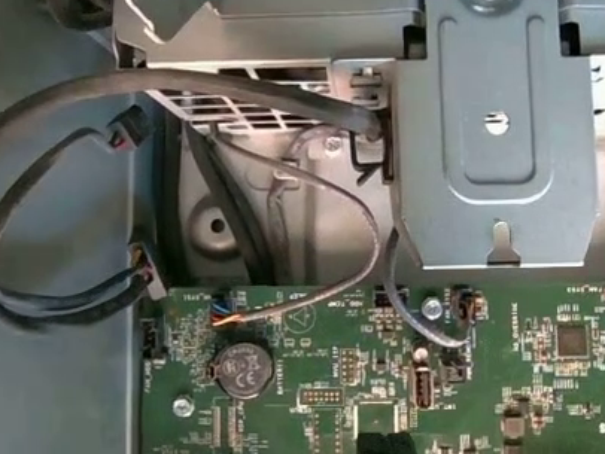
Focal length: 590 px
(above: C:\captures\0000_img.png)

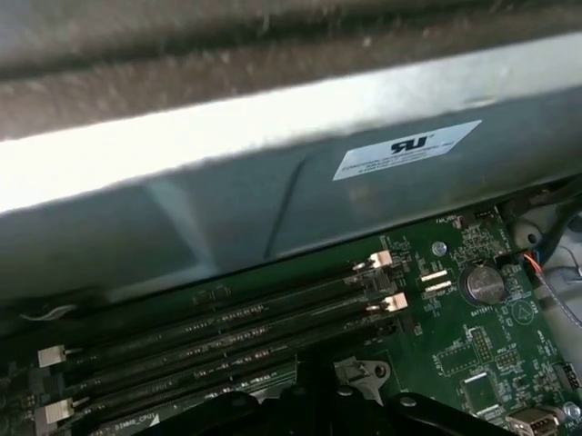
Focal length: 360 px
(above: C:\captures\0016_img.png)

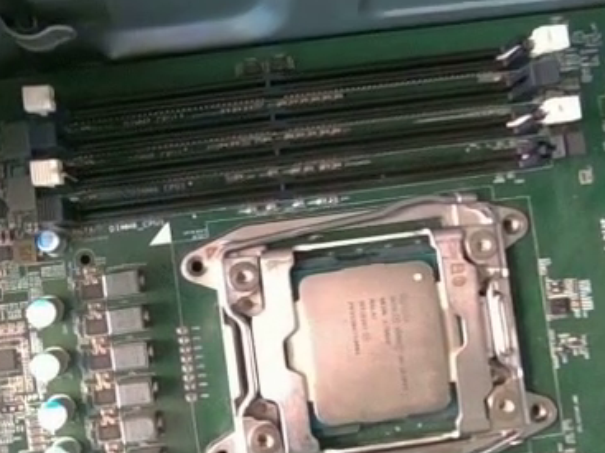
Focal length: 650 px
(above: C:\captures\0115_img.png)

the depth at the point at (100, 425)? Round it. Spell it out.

eighteen centimetres

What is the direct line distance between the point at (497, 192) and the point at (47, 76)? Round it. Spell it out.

fourteen centimetres

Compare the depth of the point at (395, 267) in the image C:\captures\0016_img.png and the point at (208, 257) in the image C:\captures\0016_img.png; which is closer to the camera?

the point at (208, 257) in the image C:\captures\0016_img.png

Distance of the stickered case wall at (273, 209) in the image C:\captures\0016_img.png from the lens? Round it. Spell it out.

nine centimetres

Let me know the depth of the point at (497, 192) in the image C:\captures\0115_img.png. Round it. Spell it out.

twenty centimetres

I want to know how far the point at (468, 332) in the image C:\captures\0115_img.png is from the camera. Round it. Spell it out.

nineteen centimetres

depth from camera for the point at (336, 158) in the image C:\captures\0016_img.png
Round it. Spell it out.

seven centimetres

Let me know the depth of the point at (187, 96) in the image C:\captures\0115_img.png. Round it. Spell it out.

nineteen centimetres

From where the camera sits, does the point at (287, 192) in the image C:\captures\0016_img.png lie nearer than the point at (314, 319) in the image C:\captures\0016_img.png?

yes

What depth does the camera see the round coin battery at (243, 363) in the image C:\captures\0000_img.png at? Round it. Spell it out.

twenty-two centimetres

